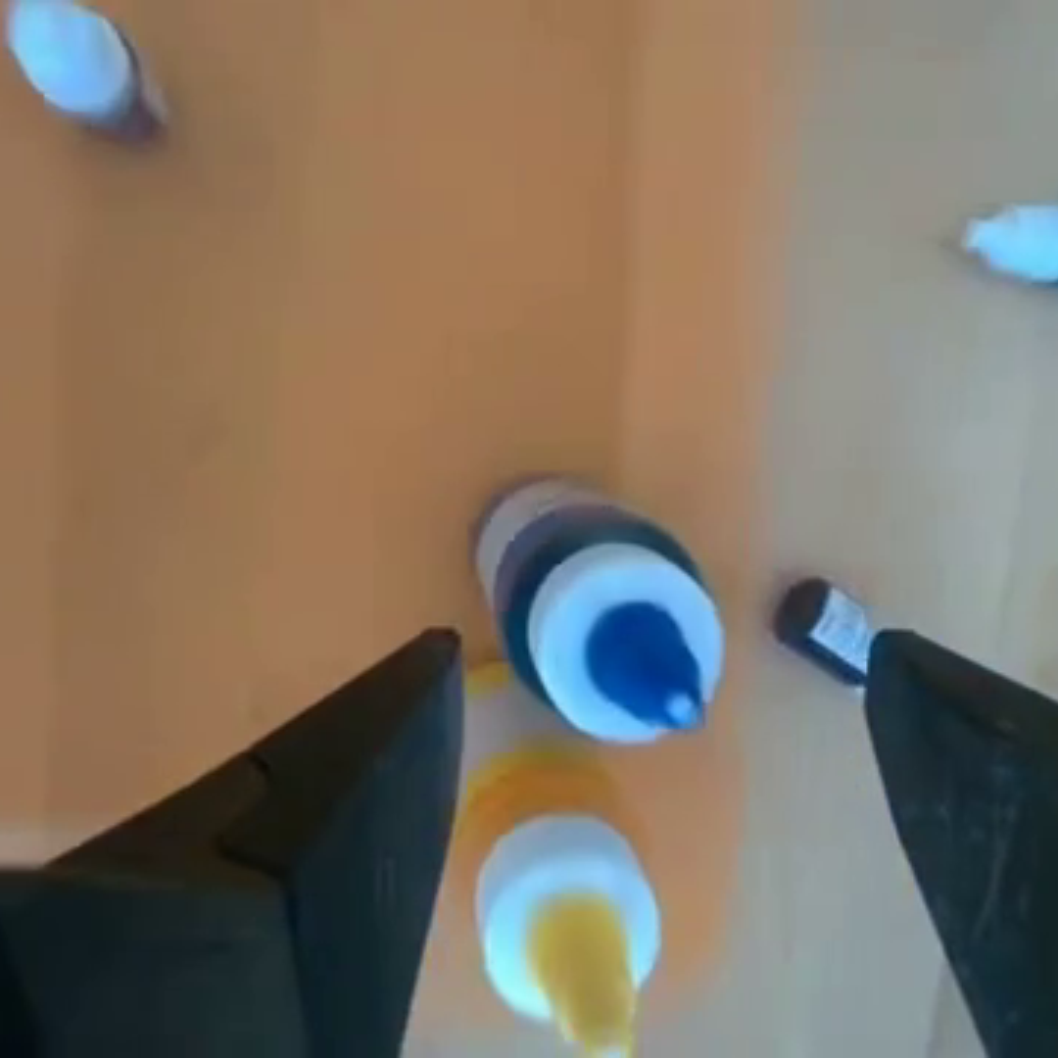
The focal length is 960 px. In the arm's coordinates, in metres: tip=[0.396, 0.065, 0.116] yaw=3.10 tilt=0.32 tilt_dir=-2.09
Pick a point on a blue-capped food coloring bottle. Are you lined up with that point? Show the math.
Blue-capped food coloring bottle: pixel (612, 627)
Going straight down, the gripper lands at: (618, 654)
Offset right in the image ≈ 0.000 m
Offset up in the image ≈ 0.003 m
Image right, in the arm's axes = (cos(yaw), sin(yaw)) = (cos(3.10), sin(3.10)) = (-0.999, 0.042)
Image up, in the arm's axes = (-sin(yaw), cos(yaw)) = (-0.042, -0.999)
Move = offset right · image right + offset up · image up = 0.000 · (-0.999, 0.042) + 0.003 · (-0.042, -0.999) = (0.000, -0.003) m
Target = tip + move = (0.396, 0.065) + (0.000, -0.003) = (0.396, 0.062) m
Length of the move = √(0.000² + (-0.003)²) = 0.003 m
Lined up (within 0.02 m)? 0.003 < 0.02, so yes
